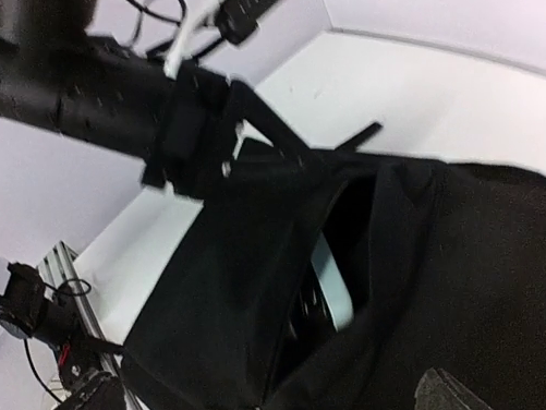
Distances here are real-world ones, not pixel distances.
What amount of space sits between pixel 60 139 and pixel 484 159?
63.5 centimetres

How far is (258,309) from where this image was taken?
0.784 ft

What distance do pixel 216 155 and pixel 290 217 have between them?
10.6 centimetres

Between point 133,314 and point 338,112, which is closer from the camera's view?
point 133,314

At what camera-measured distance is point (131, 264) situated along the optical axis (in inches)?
21.74

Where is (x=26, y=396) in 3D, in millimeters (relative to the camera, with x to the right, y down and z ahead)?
(-398, 309, 462)

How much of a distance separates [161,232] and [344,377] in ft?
1.382

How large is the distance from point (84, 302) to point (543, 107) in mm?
741

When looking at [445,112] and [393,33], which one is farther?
[393,33]

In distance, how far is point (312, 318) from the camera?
23.5cm

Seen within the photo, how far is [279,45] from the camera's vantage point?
0.752 m

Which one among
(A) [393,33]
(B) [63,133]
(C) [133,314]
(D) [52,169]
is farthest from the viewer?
(A) [393,33]

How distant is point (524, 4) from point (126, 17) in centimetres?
63.6

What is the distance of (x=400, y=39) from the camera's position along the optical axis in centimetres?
65.2

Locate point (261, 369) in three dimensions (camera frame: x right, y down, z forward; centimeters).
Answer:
(-0.7, 9.9, 21.2)

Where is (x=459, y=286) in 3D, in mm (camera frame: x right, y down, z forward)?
(127, 55, 231)

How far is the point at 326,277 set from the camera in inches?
9.68

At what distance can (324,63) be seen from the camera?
2.248 feet

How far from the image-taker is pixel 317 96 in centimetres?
62.4

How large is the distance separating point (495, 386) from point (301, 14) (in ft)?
2.566

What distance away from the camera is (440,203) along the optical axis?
0.271 metres

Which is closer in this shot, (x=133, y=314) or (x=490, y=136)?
(x=490, y=136)

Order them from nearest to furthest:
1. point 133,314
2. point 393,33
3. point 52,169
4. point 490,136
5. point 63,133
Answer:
1. point 63,133
2. point 490,136
3. point 133,314
4. point 52,169
5. point 393,33
